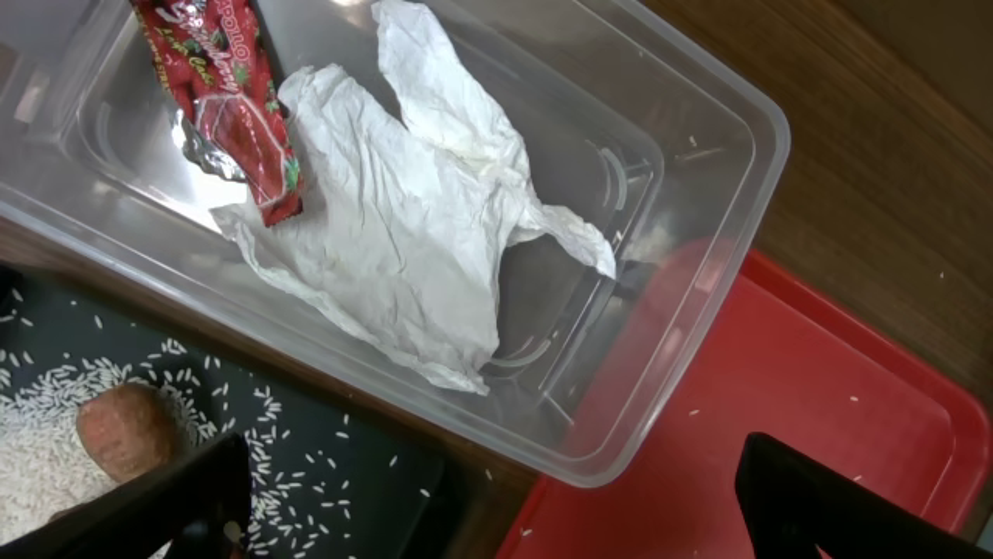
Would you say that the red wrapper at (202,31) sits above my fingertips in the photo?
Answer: yes
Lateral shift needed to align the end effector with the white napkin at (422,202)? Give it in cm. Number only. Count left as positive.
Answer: 4.0
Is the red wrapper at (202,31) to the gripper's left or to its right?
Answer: left
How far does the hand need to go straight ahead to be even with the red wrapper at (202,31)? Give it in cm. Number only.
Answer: 21.1
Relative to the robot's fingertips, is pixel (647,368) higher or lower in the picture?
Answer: higher
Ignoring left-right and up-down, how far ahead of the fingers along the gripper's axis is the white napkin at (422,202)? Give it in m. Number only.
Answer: 0.190
